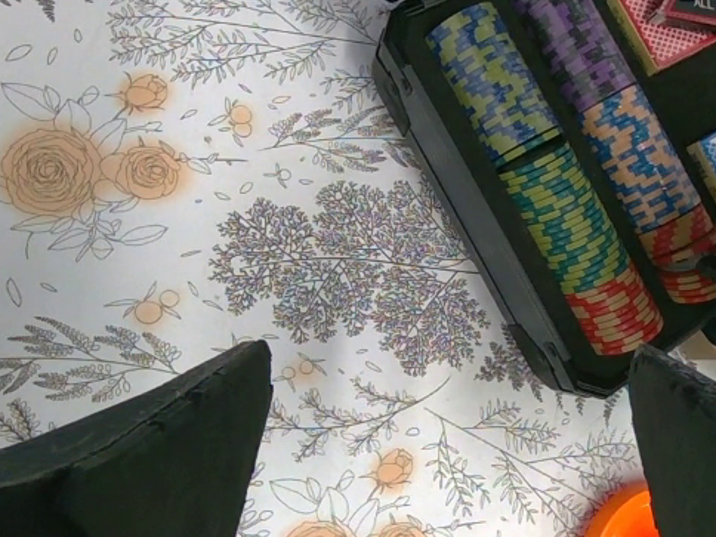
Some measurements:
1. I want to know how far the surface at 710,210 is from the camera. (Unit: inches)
Depth: 12.1 inches.
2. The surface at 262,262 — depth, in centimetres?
Looks like 32.3 centimetres.
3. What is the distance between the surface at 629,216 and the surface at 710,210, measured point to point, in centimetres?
About 5.0 centimetres.
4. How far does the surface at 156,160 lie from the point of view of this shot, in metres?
Somewhere near 0.323 metres.
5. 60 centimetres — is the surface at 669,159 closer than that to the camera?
Yes.
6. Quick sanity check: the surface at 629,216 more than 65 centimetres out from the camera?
No.
